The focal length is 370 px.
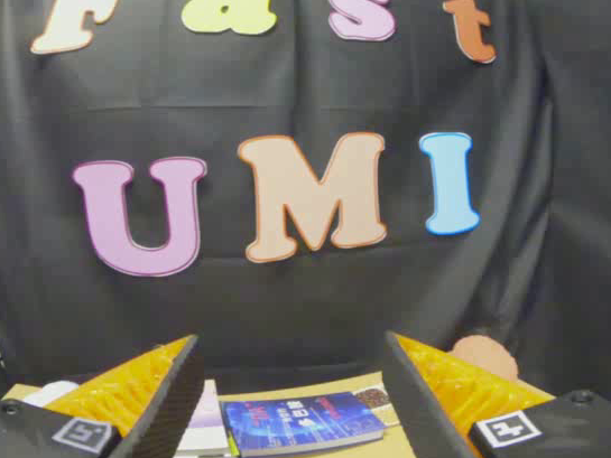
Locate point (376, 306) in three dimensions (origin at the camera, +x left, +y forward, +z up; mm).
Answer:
(-198, 1005, -252)

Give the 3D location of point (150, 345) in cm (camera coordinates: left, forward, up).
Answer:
(41.0, 88.3, -36.6)

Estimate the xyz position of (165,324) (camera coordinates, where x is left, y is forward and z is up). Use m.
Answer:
(0.363, 0.886, -0.291)

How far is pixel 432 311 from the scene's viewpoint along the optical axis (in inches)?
40.92

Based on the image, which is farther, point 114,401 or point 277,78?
point 277,78

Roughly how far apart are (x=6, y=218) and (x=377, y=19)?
1265 millimetres

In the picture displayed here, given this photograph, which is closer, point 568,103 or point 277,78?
point 277,78

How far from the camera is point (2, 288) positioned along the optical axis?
2.453 feet

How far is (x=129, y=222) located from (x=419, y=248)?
79.3cm

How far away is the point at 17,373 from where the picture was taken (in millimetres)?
758

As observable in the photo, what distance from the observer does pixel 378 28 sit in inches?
37.06

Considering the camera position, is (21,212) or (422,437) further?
(21,212)

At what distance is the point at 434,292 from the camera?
1045mm

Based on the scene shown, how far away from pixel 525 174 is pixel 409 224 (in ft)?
1.654

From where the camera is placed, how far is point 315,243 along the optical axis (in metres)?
0.947

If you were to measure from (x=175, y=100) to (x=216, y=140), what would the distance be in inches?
6.49

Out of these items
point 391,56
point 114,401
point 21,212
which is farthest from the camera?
point 391,56

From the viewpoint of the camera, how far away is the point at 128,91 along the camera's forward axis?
31.59 inches

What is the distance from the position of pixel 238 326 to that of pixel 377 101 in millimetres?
800

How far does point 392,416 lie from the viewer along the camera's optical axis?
664 mm

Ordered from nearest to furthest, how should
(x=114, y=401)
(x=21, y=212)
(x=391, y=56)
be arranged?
1. (x=114, y=401)
2. (x=21, y=212)
3. (x=391, y=56)

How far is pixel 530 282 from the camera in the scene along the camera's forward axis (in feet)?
3.673

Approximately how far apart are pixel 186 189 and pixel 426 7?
1.043 m
